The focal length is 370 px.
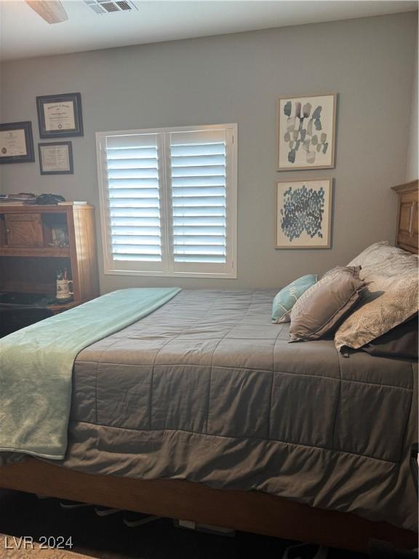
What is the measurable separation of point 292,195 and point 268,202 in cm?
20

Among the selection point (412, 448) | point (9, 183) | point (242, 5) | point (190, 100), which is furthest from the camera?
point (9, 183)

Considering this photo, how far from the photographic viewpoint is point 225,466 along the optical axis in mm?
1393

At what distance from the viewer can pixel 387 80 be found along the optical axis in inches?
101

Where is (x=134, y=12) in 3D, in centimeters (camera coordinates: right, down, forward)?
(-50, -176, 244)

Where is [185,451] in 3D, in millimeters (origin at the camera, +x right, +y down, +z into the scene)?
(-92, 667, 1433)

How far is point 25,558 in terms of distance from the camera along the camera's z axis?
4.92 ft

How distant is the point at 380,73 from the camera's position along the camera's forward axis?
2570 millimetres

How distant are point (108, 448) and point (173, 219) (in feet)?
6.51

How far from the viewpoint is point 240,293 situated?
9.05 ft

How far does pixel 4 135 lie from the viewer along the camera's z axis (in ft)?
11.1

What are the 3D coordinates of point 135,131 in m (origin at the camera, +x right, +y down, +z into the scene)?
(-0.61, -1.22, 3.04)

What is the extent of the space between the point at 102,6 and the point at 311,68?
1.47m

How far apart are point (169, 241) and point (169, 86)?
1228mm

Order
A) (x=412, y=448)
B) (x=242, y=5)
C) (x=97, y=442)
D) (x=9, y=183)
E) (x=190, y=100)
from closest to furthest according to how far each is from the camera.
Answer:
(x=412, y=448), (x=97, y=442), (x=242, y=5), (x=190, y=100), (x=9, y=183)

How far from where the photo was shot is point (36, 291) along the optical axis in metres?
3.42

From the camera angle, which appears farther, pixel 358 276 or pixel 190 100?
pixel 190 100

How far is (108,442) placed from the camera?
150 cm

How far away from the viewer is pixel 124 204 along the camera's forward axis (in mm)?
3174

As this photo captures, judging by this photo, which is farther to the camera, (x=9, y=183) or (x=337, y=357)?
(x=9, y=183)

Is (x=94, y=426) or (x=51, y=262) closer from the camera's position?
(x=94, y=426)

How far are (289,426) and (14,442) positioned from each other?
1150 millimetres

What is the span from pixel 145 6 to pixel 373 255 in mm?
2105
